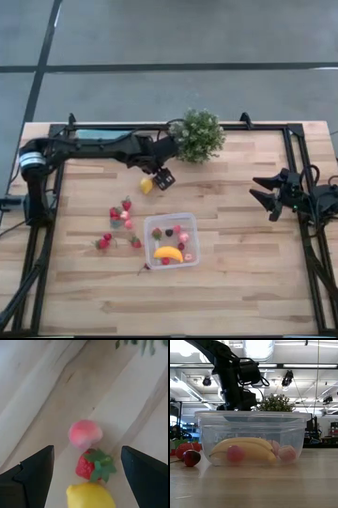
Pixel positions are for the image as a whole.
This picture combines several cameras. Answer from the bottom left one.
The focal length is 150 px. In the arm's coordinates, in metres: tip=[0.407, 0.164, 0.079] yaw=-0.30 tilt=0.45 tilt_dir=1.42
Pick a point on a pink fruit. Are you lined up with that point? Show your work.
Pink fruit: at (85, 432)
Where the gripper would land: (87, 448)
Gap right in the picture ~ -0.003 m
Gap up in the picture ~ 0.016 m
Picture right, in the arm's axes = (cos(yaw), sin(yaw)) = (cos(-0.30), sin(-0.30)) = (0.955, -0.296)
Picture up, in the arm's axes = (-sin(yaw), cos(yaw)) = (0.296, 0.955)
Move = gap right * picture right + gap up * picture up = -0.003 * (0.955, -0.296) + 0.016 * (0.296, 0.955) = (0.002, 0.016) m
Goal = tip + move = (0.407, 0.164) + (0.002, 0.016) = (0.409, 0.180) m
Distance to move = sqrt(0.002**2 + 0.016**2) = 0.016 m
Lined up (within 0.02 m)? 0.016 < 0.02, so yes
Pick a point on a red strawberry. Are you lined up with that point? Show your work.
Red strawberry: at (94, 466)
Where the gripper would land: (87, 448)
Gap right in the picture ~ 0.008 m
Gap up in the picture ~ -0.018 m
Picture right, in the arm's axes = (cos(yaw), sin(yaw)) = (cos(-0.30), sin(-0.30)) = (0.955, -0.296)
Picture up, in the arm's axes = (-sin(yaw), cos(yaw)) = (0.296, 0.955)
Move = gap right * picture right + gap up * picture up = 0.008 * (0.955, -0.296) + (-0.018) * (0.296, 0.955) = (0.002, -0.020) m
Goal = tip + move = (0.407, 0.164) + (0.002, -0.020) = (0.409, 0.144) m
Distance to move = sqrt(0.002**2 + (-0.020)**2) = 0.02010 m
Lined up (within 0.02 m)? 0.02010 >= 0.02, so no
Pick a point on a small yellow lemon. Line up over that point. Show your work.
Small yellow lemon: at (89, 496)
Where the gripper would land: (87, 448)
Gap right in the picture ~ 0.002 m
Gap up in the picture ~ -0.046 m
Picture right, in the arm's axes = (cos(yaw), sin(yaw)) = (cos(-0.30), sin(-0.30)) = (0.955, -0.296)
Picture up, in the arm's axes = (-sin(yaw), cos(yaw)) = (0.296, 0.955)
Move = gap right * picture right + gap up * picture up = 0.002 * (0.955, -0.296) + (-0.046) * (0.296, 0.955) = (-0.012, -0.045) m
Goal = tip + move = (0.407, 0.164) + (-0.012, -0.045) = (0.395, 0.119) m
Distance to move = sqrt((-0.012)**2 + (-0.045)**2) = 0.047 m
Lined up to begin with (within 0.02 m)? 0.047 >= 0.02, so no
